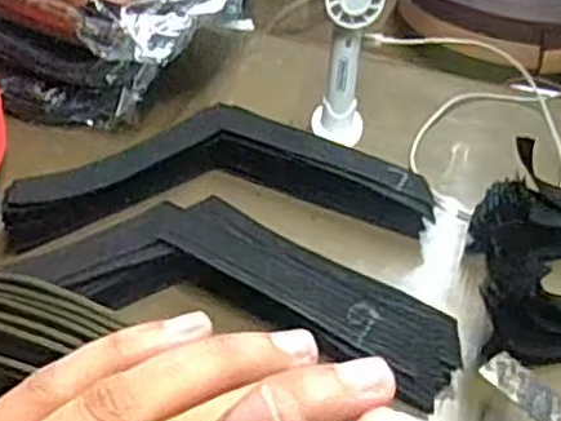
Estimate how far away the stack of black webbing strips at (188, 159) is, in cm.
62.5
